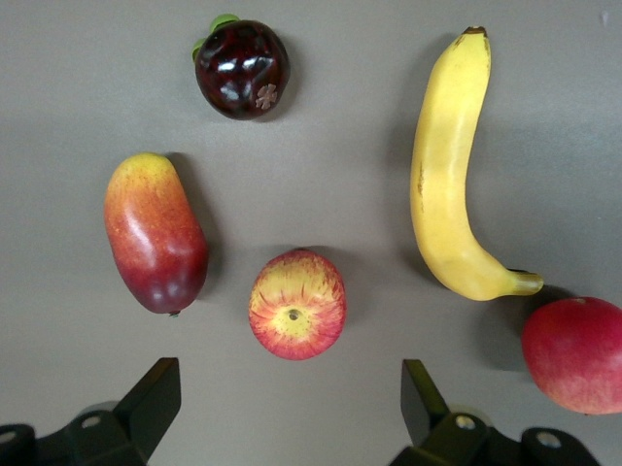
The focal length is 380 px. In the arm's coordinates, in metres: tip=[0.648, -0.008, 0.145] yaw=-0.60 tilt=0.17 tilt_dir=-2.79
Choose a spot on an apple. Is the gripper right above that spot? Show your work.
Apple: pixel (297, 304)
Spot straight below the gripper: (311, 302)
Gap right in the image ~ -0.009 m
Gap up in the image ~ -0.001 m
Image right, in the arm's axes = (cos(yaw), sin(yaw)) = (cos(-0.60), sin(-0.60)) = (0.825, -0.565)
Image up, in the arm's axes = (-sin(yaw), cos(yaw)) = (0.565, 0.825)
Move = gap right * image right + gap up * image up = -0.009 * (0.825, -0.565) + (-0.001) * (0.565, 0.825) = (-0.008, 0.004) m
Target = tip + move = (0.648, -0.008) + (-0.008, 0.004) = (0.640, -0.004) m
Distance to move = sqrt((-0.008)**2 + 0.004**2) = 0.009 m
Lined up (within 0.02 m)? 0.009 < 0.02, so yes
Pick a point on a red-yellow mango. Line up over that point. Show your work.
Red-yellow mango: pixel (155, 233)
Spot straight below the gripper: (311, 302)
Gap right in the image ~ -0.108 m
Gap up in the image ~ 0.044 m
Image right, in the arm's axes = (cos(yaw), sin(yaw)) = (cos(-0.60), sin(-0.60)) = (0.825, -0.565)
Image up, in the arm's axes = (-sin(yaw), cos(yaw)) = (0.565, 0.825)
Move = gap right * image right + gap up * image up = -0.108 * (0.825, -0.565) + 0.044 * (0.565, 0.825) = (-0.064, 0.097) m
Target = tip + move = (0.648, -0.008) + (-0.064, 0.097) = (0.584, 0.089) m
Distance to move = sqrt((-0.064)**2 + 0.097**2) = 0.116 m
Lined up before the move (within 0.02 m)? 0.116 >= 0.02, so no
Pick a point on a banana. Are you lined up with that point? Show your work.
Banana: pixel (449, 175)
Spot straight below the gripper: (311, 302)
Gap right in the image ~ 0.089 m
Gap up in the image ~ 0.081 m
Image right, in the arm's axes = (cos(yaw), sin(yaw)) = (cos(-0.60), sin(-0.60)) = (0.825, -0.565)
Image up, in the arm's axes = (-sin(yaw), cos(yaw)) = (0.565, 0.825)
Move = gap right * image right + gap up * image up = 0.089 * (0.825, -0.565) + 0.081 * (0.565, 0.825) = (0.119, 0.017) m
Target = tip + move = (0.648, -0.008) + (0.119, 0.017) = (0.767, 0.009) m
Distance to move = sqrt(0.119**2 + 0.017**2) = 0.120 m
Lined up (within 0.02 m)? 0.120 >= 0.02, so no
